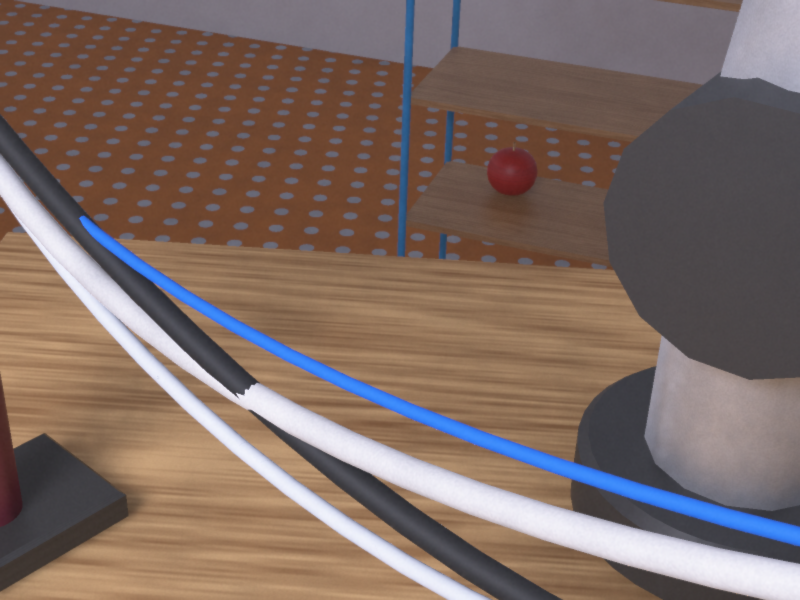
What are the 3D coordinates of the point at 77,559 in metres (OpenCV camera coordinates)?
(-0.123, 0.099, 0.478)

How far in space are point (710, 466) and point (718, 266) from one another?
9.2cm

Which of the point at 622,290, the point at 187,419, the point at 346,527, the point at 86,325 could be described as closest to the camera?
the point at 346,527

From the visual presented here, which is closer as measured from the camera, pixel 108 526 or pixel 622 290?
pixel 108 526

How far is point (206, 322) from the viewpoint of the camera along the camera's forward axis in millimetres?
620

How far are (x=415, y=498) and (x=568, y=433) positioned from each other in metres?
0.082

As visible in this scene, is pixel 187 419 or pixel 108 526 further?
pixel 187 419

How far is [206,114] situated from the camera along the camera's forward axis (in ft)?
7.992

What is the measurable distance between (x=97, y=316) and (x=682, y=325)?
0.193m

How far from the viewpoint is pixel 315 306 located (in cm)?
63.6

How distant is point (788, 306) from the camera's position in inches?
15.54

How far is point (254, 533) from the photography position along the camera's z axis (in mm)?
493

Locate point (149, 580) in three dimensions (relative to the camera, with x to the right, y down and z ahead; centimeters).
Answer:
(-9.4, 10.5, 47.0)

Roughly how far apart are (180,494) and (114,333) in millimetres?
174

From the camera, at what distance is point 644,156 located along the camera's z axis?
402 mm

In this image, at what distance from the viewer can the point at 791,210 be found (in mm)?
380

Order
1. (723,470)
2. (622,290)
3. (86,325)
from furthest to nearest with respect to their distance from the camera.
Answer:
(622,290)
(86,325)
(723,470)

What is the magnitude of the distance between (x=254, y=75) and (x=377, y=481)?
2.390 meters

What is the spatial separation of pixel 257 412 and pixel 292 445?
0.043ft

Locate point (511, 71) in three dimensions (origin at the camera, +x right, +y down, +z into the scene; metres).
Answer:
(0.128, -0.262, 1.435)

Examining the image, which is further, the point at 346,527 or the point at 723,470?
the point at 723,470

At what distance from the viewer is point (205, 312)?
31.6 centimetres

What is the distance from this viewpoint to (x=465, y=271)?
67.1 centimetres
